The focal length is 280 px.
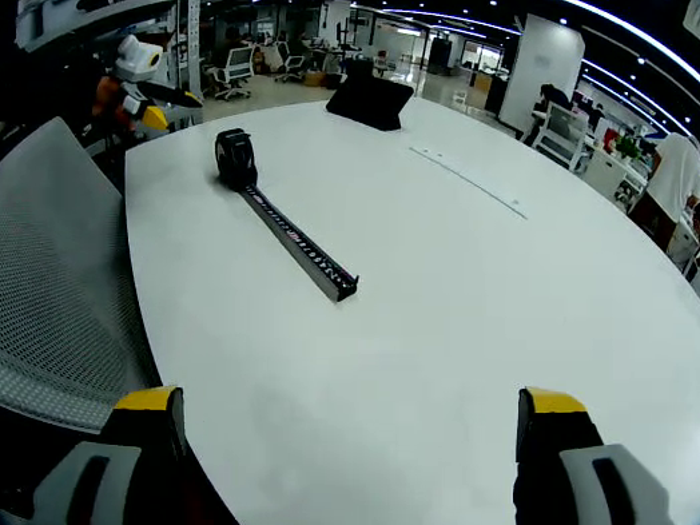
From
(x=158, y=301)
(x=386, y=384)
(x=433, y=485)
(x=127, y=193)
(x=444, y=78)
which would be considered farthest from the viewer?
(x=444, y=78)

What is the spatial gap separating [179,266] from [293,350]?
0.17 meters

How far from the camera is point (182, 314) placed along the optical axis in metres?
0.25

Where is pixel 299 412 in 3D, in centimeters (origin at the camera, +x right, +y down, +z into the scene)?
(-3.9, 12.0, 20.2)

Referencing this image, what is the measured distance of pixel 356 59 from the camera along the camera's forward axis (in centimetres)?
407.4

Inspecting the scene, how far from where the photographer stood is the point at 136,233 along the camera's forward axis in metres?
0.32

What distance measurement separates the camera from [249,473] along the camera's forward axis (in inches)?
6.23

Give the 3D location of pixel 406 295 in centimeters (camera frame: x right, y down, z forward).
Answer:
(6.1, 3.6, 30.0)

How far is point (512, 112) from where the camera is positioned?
399.1 centimetres

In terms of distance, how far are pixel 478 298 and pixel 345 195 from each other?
24.5cm

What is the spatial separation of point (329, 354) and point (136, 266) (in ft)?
0.85

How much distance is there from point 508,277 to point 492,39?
651.2cm

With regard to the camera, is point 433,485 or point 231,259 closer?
point 433,485

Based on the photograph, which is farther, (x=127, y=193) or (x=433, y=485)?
(x=127, y=193)

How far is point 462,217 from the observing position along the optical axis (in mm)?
427

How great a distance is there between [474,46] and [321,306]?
6.82 meters

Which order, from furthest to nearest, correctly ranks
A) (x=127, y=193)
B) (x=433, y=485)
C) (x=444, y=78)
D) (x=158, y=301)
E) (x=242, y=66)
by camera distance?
(x=444, y=78)
(x=242, y=66)
(x=127, y=193)
(x=158, y=301)
(x=433, y=485)

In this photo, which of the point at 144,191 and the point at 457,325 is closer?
the point at 457,325

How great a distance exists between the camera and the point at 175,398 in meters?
0.09

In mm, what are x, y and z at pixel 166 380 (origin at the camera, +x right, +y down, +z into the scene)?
(-161, 105, 196)

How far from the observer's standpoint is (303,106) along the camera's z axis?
0.79 metres

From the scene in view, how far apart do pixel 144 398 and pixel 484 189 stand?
0.60 meters

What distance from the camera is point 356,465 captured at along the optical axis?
17.5cm
